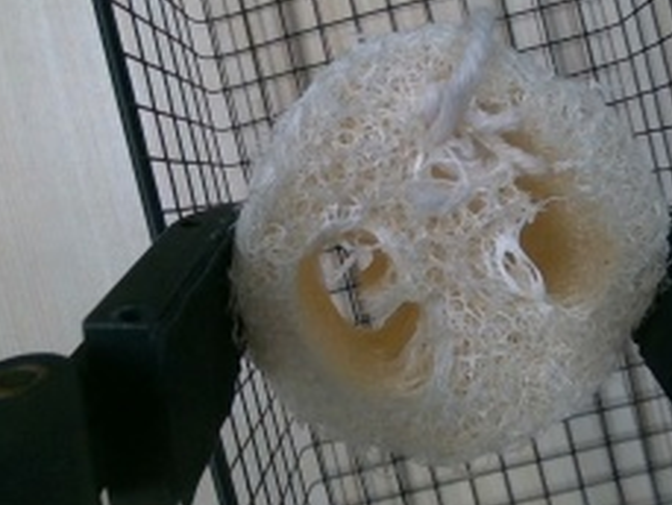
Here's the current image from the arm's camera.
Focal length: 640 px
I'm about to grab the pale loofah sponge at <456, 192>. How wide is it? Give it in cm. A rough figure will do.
5 cm.
